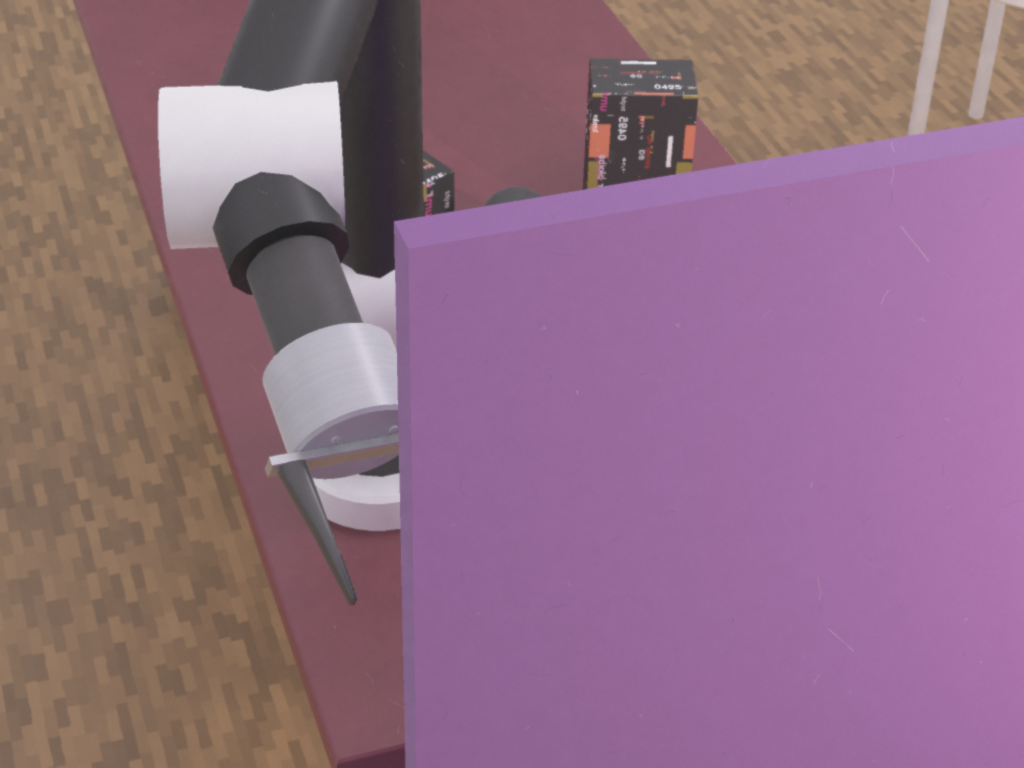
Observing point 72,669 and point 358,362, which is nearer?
point 358,362

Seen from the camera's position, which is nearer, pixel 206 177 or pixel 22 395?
pixel 206 177

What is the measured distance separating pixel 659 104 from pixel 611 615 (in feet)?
2.772

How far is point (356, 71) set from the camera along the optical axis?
1.210m

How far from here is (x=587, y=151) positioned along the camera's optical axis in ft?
5.591

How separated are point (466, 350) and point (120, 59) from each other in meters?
1.328

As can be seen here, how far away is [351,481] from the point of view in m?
1.402

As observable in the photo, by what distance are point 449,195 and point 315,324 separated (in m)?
0.690

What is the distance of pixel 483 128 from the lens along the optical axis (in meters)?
1.883

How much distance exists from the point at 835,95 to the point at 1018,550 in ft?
9.081

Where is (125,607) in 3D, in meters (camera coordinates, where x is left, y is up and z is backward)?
(0.517, -0.299, -2.491)

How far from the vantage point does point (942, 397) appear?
0.868m

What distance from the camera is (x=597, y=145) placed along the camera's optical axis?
167.1 centimetres

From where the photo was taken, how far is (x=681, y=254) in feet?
2.503

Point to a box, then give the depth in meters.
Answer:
(639, 120), 1.655 meters

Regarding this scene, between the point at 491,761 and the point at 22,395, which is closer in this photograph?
the point at 491,761

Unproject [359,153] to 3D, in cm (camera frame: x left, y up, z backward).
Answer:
(10.2, 15.4, -124.3)

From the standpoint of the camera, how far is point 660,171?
1.688 meters
